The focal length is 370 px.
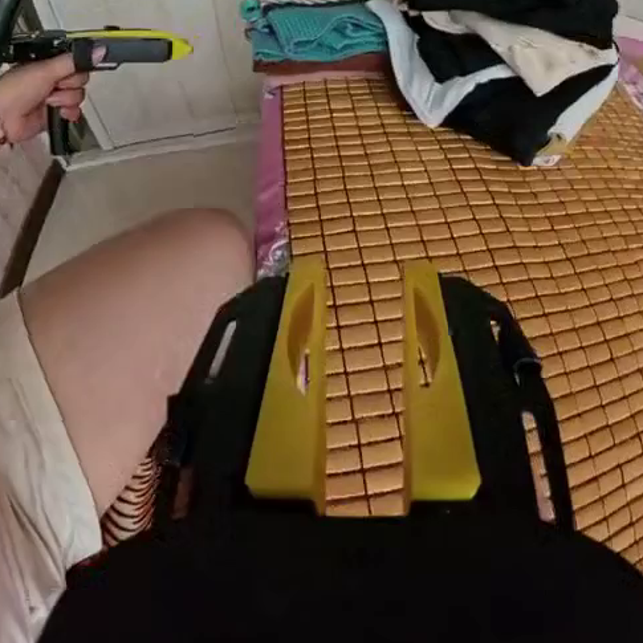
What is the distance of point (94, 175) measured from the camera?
1304 millimetres

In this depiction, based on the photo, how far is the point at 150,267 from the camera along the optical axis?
36.1 centimetres

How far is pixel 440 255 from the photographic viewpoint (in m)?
0.43

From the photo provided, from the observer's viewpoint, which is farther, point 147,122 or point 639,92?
point 147,122

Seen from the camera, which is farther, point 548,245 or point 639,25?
point 639,25

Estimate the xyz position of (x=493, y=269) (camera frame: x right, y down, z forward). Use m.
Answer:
(0.210, -0.060, 0.420)

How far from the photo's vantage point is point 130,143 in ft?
4.30

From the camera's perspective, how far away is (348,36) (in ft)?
1.72

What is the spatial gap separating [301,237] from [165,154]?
119.6cm

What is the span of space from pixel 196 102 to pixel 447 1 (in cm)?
113.4

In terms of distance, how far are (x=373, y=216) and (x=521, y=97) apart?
284 mm

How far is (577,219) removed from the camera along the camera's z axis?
0.45 meters

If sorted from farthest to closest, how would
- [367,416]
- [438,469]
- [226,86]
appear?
[226,86]
[367,416]
[438,469]

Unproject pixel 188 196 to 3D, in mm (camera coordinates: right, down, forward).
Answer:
(-481, -427, 1234)

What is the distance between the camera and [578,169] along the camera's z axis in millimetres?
492

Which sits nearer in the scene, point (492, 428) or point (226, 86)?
point (492, 428)

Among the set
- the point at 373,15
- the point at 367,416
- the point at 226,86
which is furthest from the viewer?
the point at 226,86

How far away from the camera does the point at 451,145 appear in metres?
0.51

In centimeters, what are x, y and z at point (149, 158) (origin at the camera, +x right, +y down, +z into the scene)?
(-71.1, -62.5, 132.2)

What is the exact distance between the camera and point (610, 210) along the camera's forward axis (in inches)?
17.96

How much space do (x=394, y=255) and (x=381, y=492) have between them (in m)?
0.26

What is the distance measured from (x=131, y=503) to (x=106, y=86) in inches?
53.16
